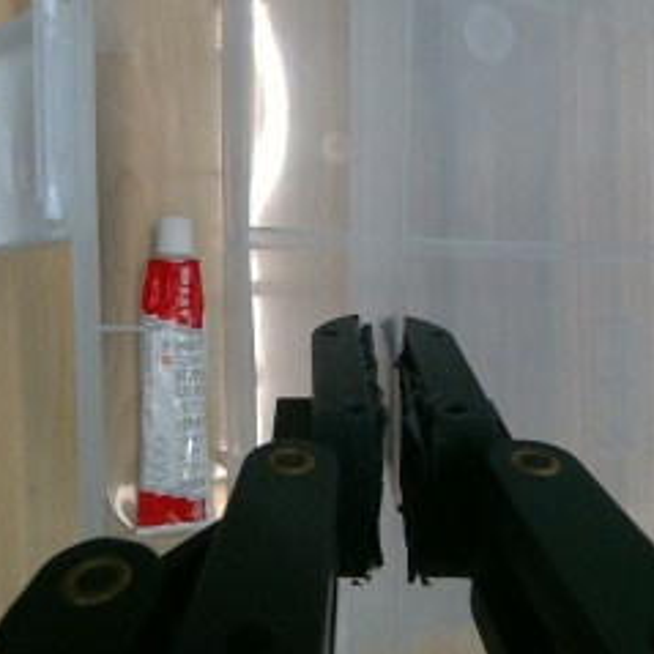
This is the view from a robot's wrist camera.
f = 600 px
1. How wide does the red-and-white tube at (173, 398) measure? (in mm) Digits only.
25
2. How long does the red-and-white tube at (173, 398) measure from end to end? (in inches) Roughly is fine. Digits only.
5
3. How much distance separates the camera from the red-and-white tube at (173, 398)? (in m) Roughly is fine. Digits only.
0.23
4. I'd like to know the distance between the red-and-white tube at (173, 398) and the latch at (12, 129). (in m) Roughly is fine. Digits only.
0.11
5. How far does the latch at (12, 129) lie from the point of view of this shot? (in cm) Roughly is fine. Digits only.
18
